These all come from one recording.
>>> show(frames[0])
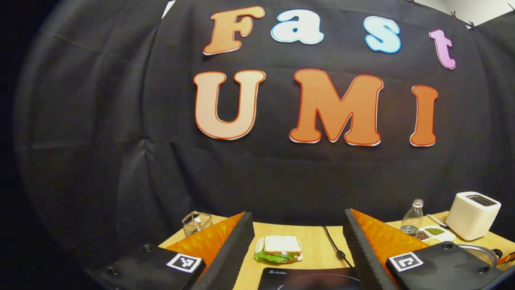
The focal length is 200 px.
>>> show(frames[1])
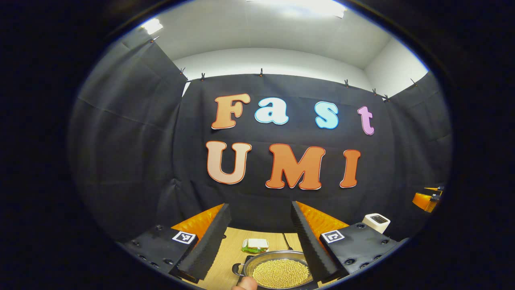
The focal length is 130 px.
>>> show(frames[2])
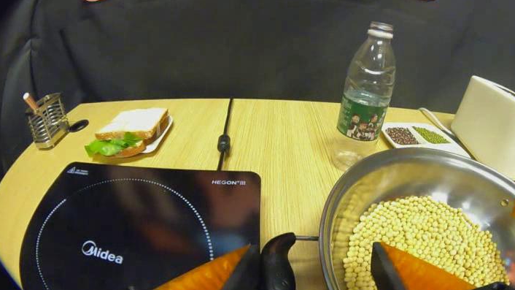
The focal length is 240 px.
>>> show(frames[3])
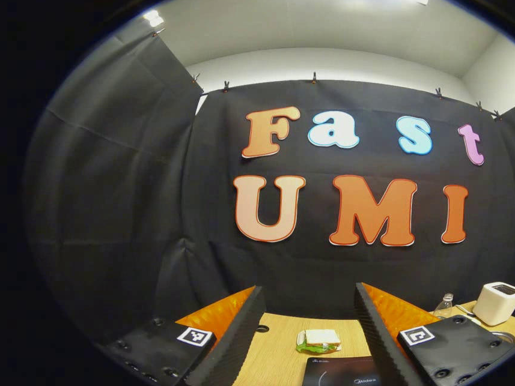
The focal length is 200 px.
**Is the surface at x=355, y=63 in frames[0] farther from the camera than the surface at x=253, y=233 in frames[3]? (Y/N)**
N.

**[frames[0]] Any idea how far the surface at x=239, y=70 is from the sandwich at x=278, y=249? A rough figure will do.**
28 inches.

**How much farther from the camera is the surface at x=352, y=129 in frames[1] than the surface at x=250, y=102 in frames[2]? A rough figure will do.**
6 inches.

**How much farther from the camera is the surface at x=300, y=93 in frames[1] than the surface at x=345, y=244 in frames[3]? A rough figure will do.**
8 inches.

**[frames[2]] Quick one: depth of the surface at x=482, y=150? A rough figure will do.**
11 inches.

